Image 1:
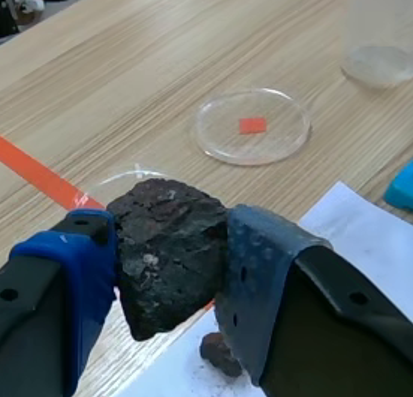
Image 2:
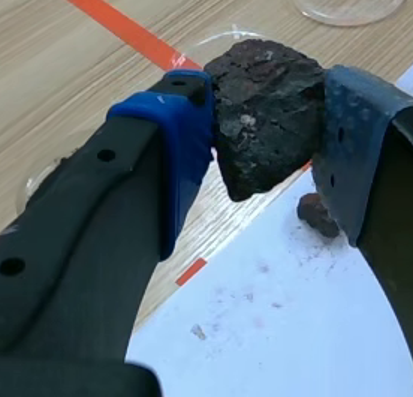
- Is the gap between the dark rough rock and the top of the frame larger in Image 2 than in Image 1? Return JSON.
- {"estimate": "no"}
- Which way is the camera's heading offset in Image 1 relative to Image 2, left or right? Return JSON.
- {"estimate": "right"}
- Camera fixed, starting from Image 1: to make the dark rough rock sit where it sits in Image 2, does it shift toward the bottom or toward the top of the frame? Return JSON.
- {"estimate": "toward the top"}
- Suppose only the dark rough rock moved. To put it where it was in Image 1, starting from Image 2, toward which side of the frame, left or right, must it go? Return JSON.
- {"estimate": "left"}
